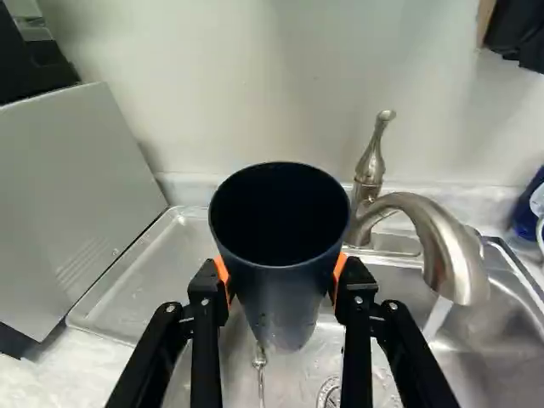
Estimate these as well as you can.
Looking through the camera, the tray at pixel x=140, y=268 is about 43.9 cm away.
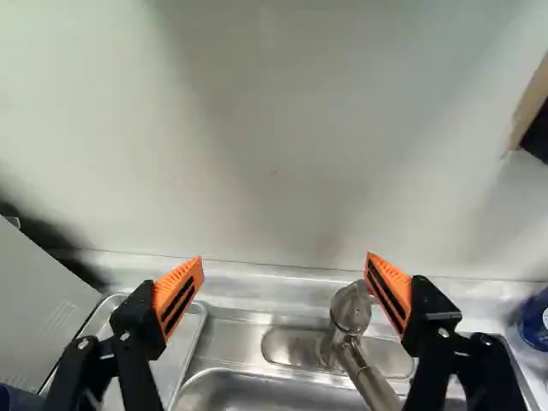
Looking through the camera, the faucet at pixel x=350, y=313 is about 23.5 cm away.
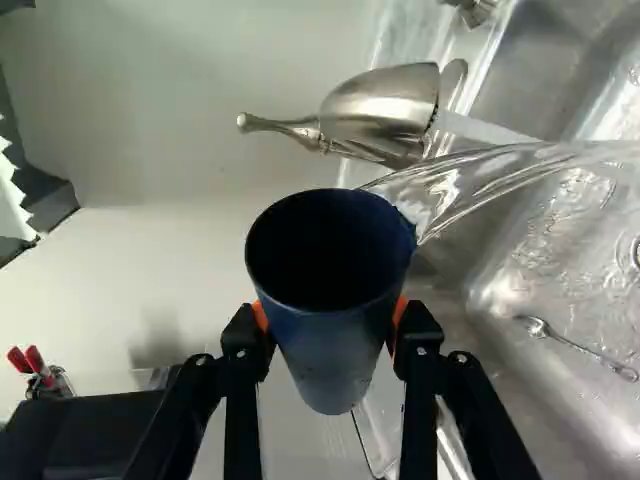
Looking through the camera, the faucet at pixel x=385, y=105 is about 14.1 cm away.
